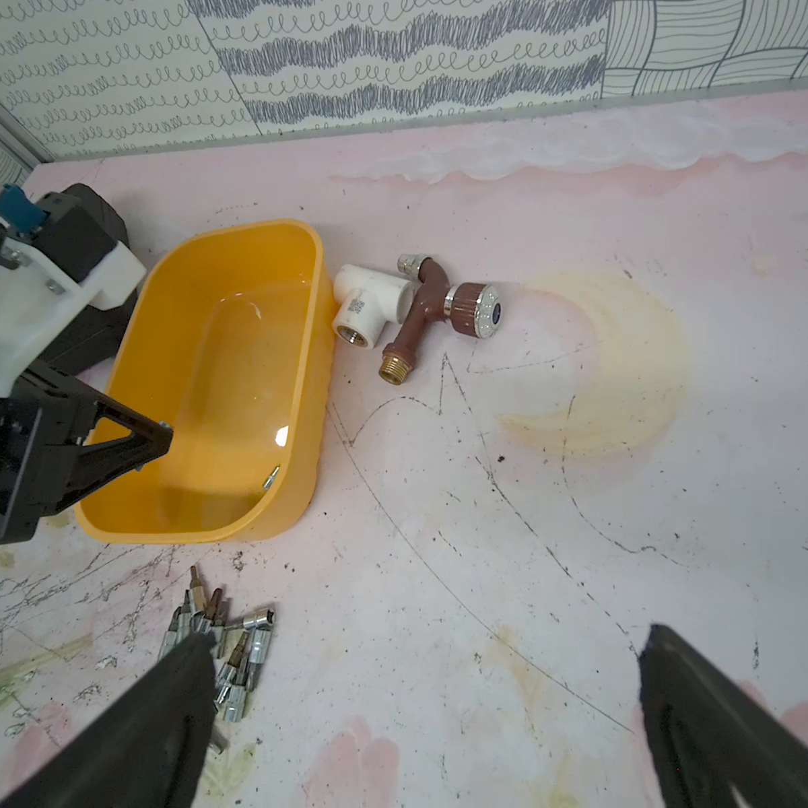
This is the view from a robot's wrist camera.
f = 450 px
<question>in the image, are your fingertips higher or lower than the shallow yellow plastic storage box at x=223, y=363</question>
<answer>lower</answer>
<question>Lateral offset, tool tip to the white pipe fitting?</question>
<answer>left by 0.039 m</answer>
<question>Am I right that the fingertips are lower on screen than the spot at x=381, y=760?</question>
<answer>no</answer>
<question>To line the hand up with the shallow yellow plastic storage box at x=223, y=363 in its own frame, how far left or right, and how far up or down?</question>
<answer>left by 0.182 m; down by 0.071 m</answer>
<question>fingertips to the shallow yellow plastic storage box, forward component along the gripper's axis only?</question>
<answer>0.314 m</answer>
